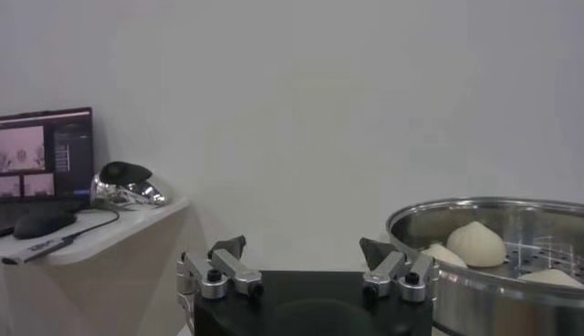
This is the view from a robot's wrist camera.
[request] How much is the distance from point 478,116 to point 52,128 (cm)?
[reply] 108.6 centimeters.
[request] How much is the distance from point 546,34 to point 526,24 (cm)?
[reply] 4.3 centimeters.
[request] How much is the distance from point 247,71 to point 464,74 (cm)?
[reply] 48.9 centimeters.
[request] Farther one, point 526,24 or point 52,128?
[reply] Point 52,128.
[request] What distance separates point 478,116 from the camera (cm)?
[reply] 64.3 centimeters.
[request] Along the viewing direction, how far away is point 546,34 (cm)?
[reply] 60.0 centimeters.
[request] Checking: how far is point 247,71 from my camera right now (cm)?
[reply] 73.3 centimeters.
